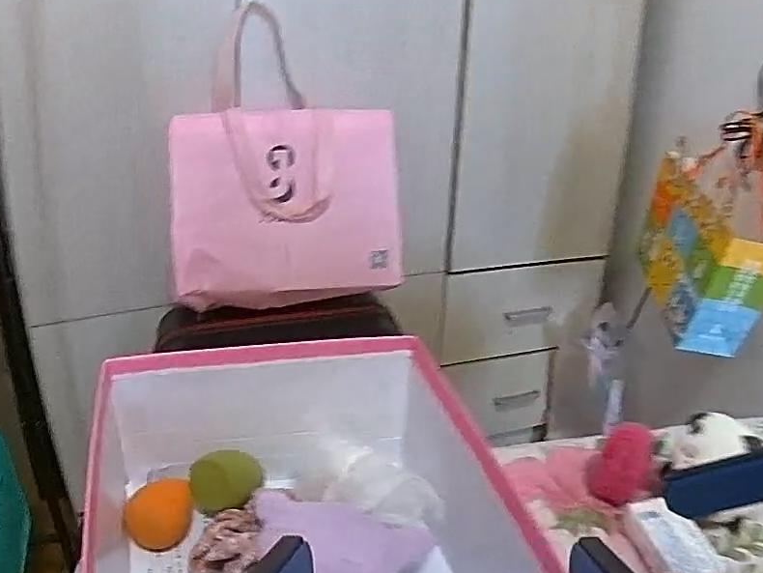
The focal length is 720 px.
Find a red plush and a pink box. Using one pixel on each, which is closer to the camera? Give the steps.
Red plush: at (629, 460), depth: about 49.3 cm
Pink box: at (527, 532), depth: about 33.2 cm
Depths: 33.2 < 49.3
Closer: pink box
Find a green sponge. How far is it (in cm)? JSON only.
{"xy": [225, 479], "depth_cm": 43.9}
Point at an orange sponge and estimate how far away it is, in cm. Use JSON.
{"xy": [157, 513], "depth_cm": 40.9}
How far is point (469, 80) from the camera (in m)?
1.065
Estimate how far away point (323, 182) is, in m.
0.946
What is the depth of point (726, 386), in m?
1.079
